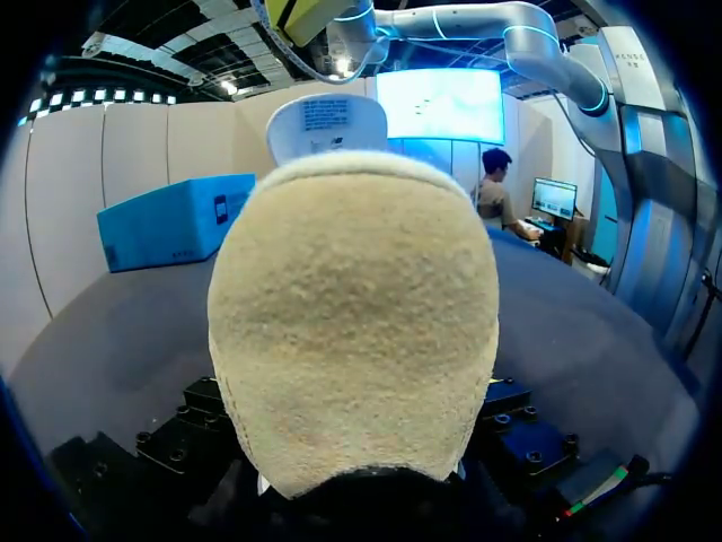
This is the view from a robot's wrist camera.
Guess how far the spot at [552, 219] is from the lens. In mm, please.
Measured from the camera, the spot at [552, 219] is 1839 millimeters away.
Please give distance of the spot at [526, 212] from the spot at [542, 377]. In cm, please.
Measured point to point, the spot at [526, 212] and the spot at [542, 377] are 274.7 centimeters apart.
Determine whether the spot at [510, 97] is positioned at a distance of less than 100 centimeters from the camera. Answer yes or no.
no
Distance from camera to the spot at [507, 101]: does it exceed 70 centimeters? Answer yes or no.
yes
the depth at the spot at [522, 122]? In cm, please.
Measured from the camera, the spot at [522, 122] is 169.3 centimeters away.
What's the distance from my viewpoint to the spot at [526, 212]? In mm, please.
From the viewpoint of this photo, the spot at [526, 212] is 2113 millimeters away.
